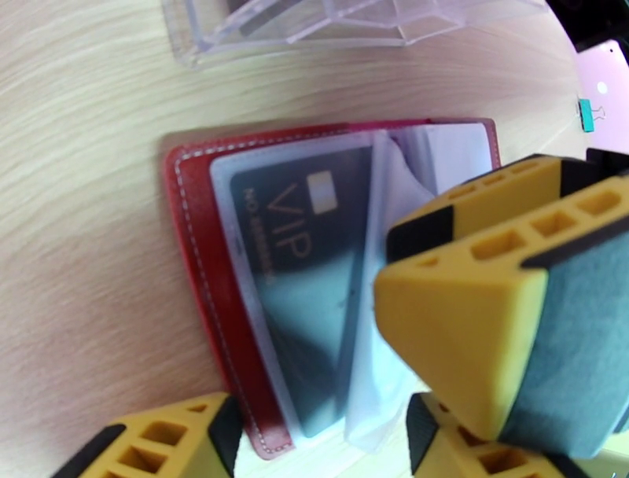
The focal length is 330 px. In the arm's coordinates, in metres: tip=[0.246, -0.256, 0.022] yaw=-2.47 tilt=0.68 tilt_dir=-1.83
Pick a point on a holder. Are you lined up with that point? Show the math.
Holder: at (196, 235)
Spot straight below the gripper: (302, 390)
Error right in the image ~ -0.030 m
Error up in the image ~ 0.051 m
Image right, in the arm's axes = (cos(yaw), sin(yaw)) = (cos(-2.47), sin(-2.47)) = (-0.783, -0.622)
Image up, in the arm's axes = (-sin(yaw), cos(yaw)) = (0.622, -0.783)
Move = error right * image right + error up * image up = -0.030 * (-0.783, -0.622) + 0.051 * (0.622, -0.783) = (0.055, -0.021) m
New position = tip + move = (0.246, -0.256) + (0.055, -0.021) = (0.301, -0.277) m
Distance to move = sqrt(0.055**2 + (-0.021)**2) = 0.059 m
Lined up (within 0.02 m)? 0.059 >= 0.02, so no
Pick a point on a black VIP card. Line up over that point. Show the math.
Black VIP card: at (314, 259)
Spot straight below the gripper: (302, 390)
Error right in the image ~ 0.004 m
Error up in the image ~ 0.043 m
Image right, in the arm's axes = (cos(yaw), sin(yaw)) = (cos(-2.47), sin(-2.47)) = (-0.783, -0.622)
Image up, in the arm's axes = (-sin(yaw), cos(yaw)) = (0.622, -0.783)
Move = error right * image right + error up * image up = 0.004 * (-0.783, -0.622) + 0.043 * (0.622, -0.783) = (0.024, -0.036) m
New position = tip + move = (0.246, -0.256) + (0.024, -0.036) = (0.270, -0.292) m
Distance to move = sqrt(0.024**2 + (-0.036)**2) = 0.043 m
Lined up to begin with (within 0.02 m)? 0.043 >= 0.02, so no
